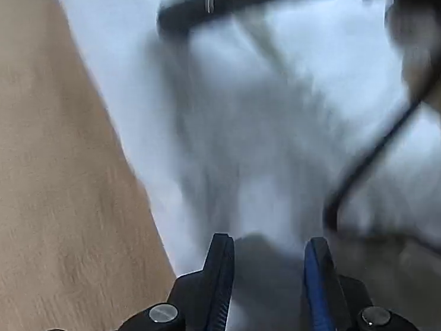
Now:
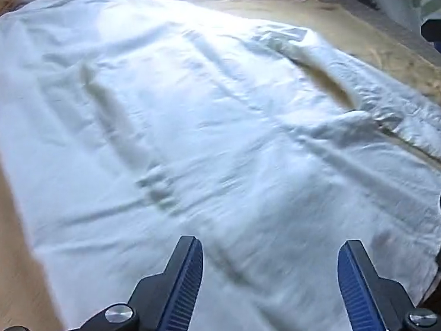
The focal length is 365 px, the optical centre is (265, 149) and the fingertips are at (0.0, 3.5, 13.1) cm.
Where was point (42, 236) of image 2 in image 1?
[139, 145]
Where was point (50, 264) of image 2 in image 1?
[152, 189]
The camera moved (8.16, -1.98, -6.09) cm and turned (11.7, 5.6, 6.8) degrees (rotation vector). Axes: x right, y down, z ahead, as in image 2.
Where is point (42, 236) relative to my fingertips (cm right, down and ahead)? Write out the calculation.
Match in image 1: (139, 145)
Lens distortion: too large to triangulate
Estimated depth ≈ 19.0 cm
Right of the camera ≈ -13.8 cm
Down from the camera ≈ 5.3 cm
Offset = (right, down, depth) - fingertips = (-13.8, 5.3, 19.0) - (0.0, 3.5, 13.1) = (-13.8, 1.8, 5.9) cm
Between the fingers? no
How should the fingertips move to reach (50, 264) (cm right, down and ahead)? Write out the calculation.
Match in image 1: (152, 189)
Lens distortion: too large to triangulate
Estimated depth ≈ 17.9 cm
Right of the camera ≈ -12.6 cm
Down from the camera ≈ 6.7 cm
Offset = (right, down, depth) - fingertips = (-12.6, 6.7, 17.9) - (0.0, 3.5, 13.1) = (-12.6, 3.2, 4.8) cm
Between the fingers? no
